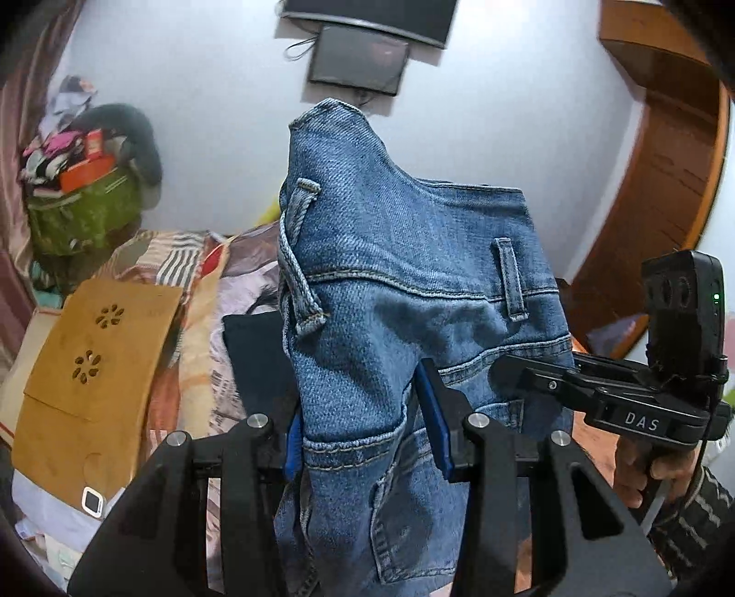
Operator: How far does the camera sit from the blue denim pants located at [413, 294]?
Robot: Looks like 10.4 cm.
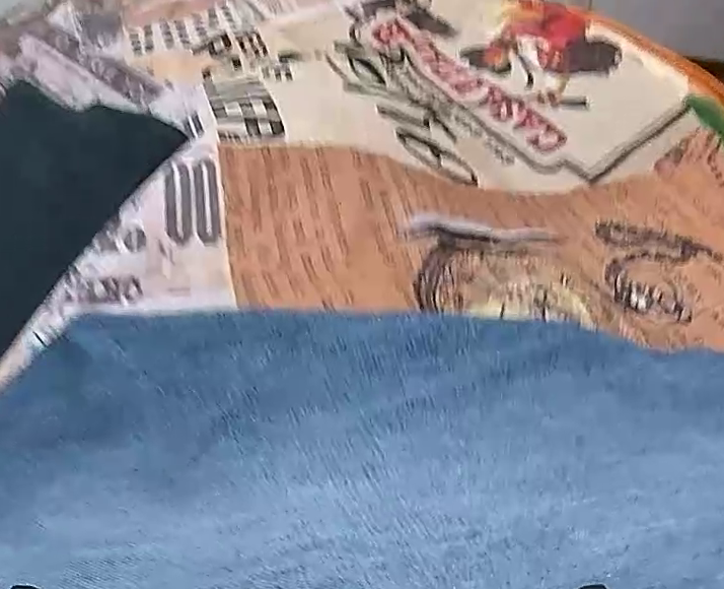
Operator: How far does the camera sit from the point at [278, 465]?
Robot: Looks like 19.6 cm.
